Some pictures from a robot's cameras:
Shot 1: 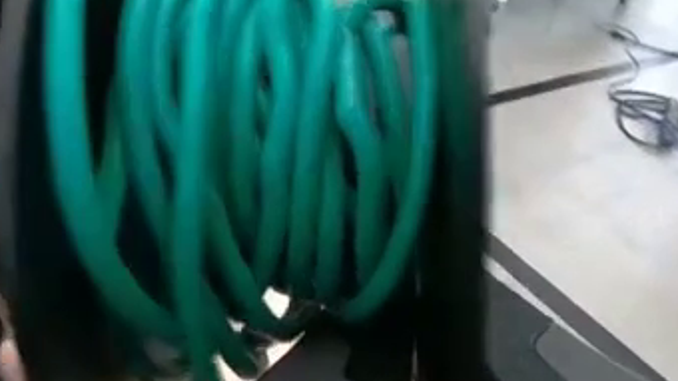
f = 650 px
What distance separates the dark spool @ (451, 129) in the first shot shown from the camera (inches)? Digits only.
2.9
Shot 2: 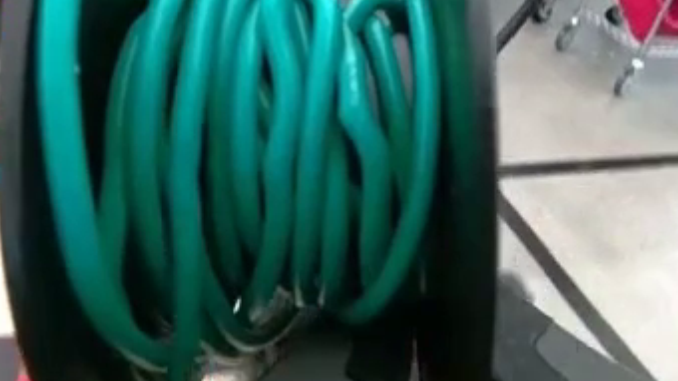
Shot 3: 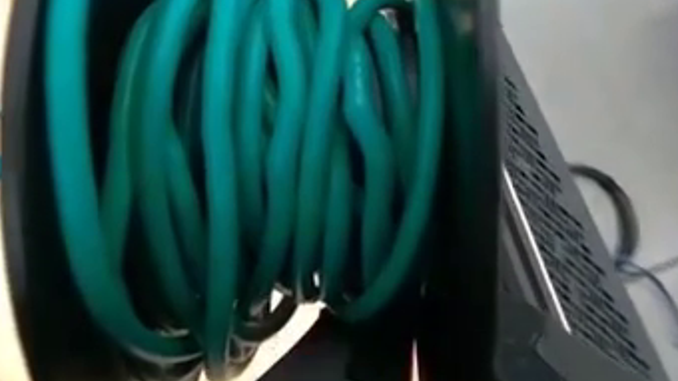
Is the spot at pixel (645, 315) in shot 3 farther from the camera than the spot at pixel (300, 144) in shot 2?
yes
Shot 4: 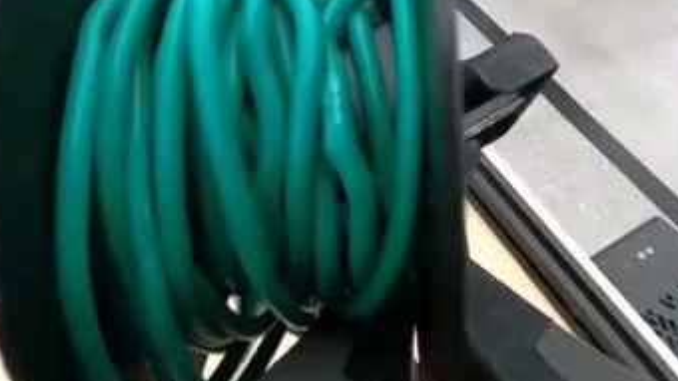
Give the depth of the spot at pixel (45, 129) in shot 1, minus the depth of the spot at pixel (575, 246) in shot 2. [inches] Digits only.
-71.9
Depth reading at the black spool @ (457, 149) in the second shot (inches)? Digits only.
2.7
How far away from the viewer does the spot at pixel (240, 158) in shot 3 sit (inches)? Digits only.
3.2
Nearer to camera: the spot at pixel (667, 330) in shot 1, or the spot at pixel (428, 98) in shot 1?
spot at pixel (428, 98) in shot 1
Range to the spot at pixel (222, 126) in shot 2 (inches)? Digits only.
3.1
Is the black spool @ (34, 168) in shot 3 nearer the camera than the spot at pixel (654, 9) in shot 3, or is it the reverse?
black spool @ (34, 168) in shot 3
